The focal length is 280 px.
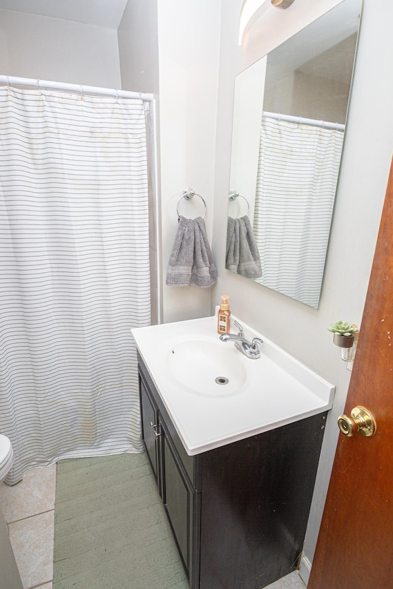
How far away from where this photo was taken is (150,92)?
1420 mm

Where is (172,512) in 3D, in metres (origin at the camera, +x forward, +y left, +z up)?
(1.21, 0.10, -0.93)

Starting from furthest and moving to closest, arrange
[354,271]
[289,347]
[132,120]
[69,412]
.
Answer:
1. [69,412]
2. [132,120]
3. [289,347]
4. [354,271]

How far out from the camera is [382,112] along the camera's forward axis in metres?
0.71

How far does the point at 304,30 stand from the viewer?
898 millimetres

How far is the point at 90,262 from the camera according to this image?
1.47 m

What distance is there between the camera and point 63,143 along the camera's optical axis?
4.23ft

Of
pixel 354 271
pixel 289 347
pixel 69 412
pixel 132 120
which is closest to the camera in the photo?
pixel 354 271

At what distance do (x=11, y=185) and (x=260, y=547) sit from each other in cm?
180

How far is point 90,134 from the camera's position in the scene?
132 centimetres

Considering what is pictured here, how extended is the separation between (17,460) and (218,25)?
8.15 ft

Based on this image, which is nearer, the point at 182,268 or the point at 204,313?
the point at 182,268

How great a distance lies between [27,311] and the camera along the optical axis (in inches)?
56.3

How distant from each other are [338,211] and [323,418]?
2.27 feet

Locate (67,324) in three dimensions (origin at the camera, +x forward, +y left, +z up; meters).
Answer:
(1.52, 0.70, -0.16)

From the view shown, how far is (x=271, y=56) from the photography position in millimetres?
1051

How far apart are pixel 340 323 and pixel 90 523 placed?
1509mm

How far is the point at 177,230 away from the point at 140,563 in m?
1.52

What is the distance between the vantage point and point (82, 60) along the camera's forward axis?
1.92 metres

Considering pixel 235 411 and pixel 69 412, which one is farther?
pixel 69 412

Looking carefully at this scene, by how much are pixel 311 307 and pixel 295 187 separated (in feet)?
1.43

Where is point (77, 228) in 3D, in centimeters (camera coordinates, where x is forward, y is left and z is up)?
(140, 60, 33)

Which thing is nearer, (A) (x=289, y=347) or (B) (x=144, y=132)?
(A) (x=289, y=347)
